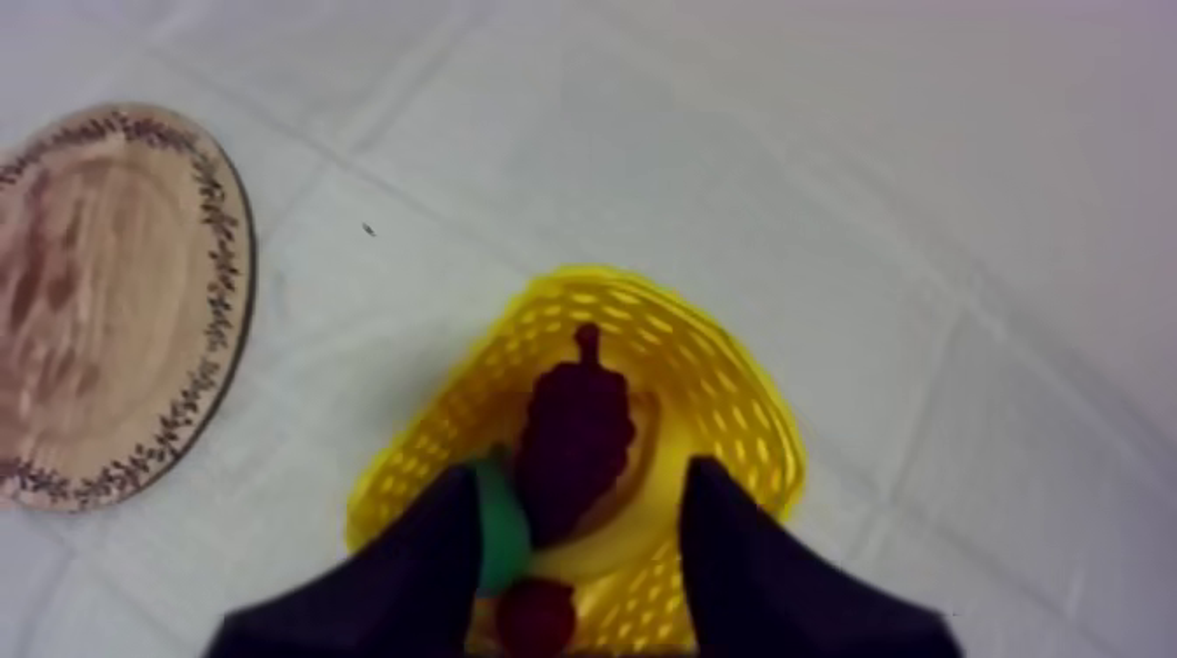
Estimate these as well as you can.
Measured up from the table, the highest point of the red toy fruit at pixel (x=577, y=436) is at 48 millimeters.
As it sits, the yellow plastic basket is 101 millimeters tall.
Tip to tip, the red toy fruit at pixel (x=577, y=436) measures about 109 millimeters.
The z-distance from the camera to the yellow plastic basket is 388 millimeters.
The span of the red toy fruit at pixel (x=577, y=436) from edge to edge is 56 millimeters.
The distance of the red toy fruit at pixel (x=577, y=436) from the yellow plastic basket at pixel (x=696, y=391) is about 75 millimeters.
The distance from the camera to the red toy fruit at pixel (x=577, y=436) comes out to 362 millimeters.
